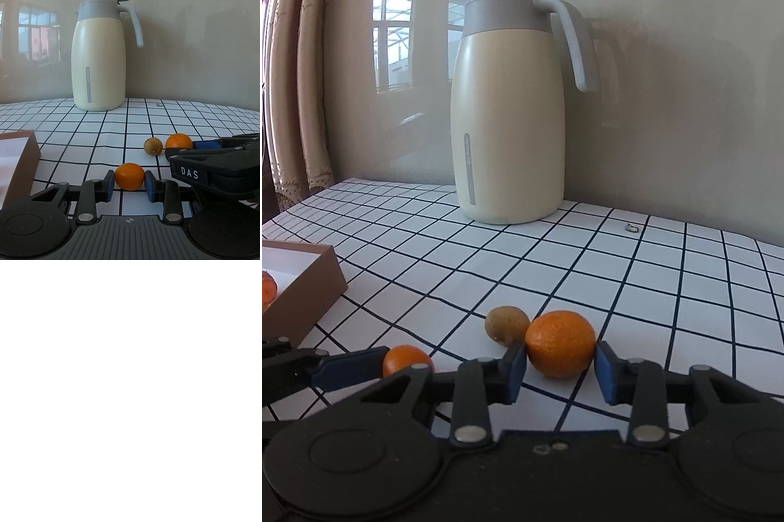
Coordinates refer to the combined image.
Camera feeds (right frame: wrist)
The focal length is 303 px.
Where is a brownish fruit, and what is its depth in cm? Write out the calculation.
Position in the image: (506, 326)
Endpoints: (499, 344), (512, 306)
Apparent size = √((512 - 499)² + (344 - 306)²) = 40 px
True size ≈ 2.5 cm
Depth = focal length × true size / apparent size = 303 × 2.5 / 40 = 18.9 cm
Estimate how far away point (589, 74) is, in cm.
23.9
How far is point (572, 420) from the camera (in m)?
0.148
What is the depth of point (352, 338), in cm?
18.7
